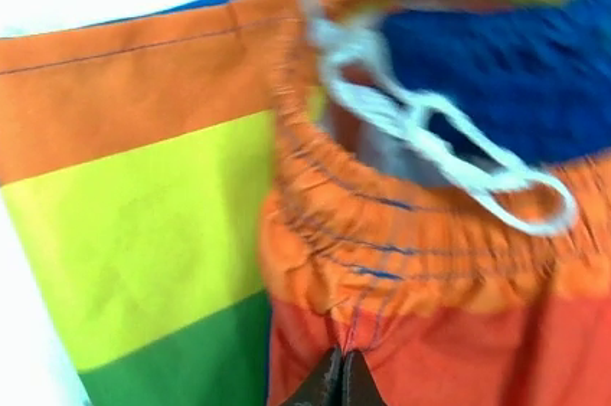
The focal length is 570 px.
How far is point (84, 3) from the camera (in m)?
0.208
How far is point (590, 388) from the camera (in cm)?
22.6
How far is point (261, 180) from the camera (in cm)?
21.2
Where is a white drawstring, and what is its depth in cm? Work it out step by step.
Location: (402, 113)
Opposite edges: (308, 28), (559, 231)
Span in pixels = √((559 - 308)² + (231 - 28)²) = 323 px
True span ≈ 11.4 cm
Depth = focal length × true span / span in pixels = 570 × 11.4 / 323 = 20.1 cm
